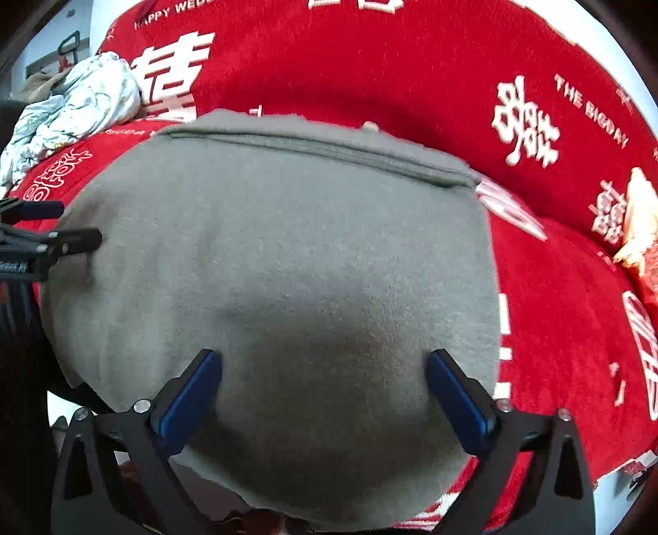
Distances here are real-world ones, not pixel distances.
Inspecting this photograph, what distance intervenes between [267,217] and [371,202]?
7.6cm

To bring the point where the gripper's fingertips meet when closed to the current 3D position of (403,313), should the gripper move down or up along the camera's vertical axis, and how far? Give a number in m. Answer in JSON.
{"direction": "up", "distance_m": 0.019}

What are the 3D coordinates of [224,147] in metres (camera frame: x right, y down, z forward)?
(-0.106, -0.144, 0.232)

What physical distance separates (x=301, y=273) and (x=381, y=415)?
8.4cm

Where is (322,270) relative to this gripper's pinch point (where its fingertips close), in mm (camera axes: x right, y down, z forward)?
(-1, -42, 12)

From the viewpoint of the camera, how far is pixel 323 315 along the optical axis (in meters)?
0.126

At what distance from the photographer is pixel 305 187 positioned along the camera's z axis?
18.3 centimetres

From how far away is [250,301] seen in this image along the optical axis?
5.05 inches

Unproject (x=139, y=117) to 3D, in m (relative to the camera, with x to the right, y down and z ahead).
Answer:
(-0.545, -0.487, 0.483)

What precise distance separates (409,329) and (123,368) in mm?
152

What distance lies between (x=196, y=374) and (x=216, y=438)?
0.031m

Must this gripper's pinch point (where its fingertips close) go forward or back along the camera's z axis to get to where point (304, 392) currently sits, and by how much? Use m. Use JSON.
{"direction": "back", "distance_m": 0.026}

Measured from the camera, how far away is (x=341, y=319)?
0.125 meters

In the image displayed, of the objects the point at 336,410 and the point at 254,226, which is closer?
the point at 336,410

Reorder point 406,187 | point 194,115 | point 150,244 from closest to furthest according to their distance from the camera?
point 150,244 → point 406,187 → point 194,115

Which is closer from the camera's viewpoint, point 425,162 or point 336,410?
point 336,410

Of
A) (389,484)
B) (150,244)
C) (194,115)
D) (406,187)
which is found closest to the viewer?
(389,484)

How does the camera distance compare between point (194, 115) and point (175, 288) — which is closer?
point (175, 288)

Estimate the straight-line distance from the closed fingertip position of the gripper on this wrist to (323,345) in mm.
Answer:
14

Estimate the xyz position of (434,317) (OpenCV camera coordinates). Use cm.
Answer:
(6.1, 2.0, 12.8)

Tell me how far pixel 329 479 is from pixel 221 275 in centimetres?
11.8

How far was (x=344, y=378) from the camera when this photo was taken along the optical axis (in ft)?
0.354

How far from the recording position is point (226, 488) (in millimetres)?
75

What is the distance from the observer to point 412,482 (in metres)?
0.081

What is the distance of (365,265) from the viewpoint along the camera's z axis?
145 mm

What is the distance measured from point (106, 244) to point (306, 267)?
0.516 feet

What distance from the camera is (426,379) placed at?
10.9 centimetres
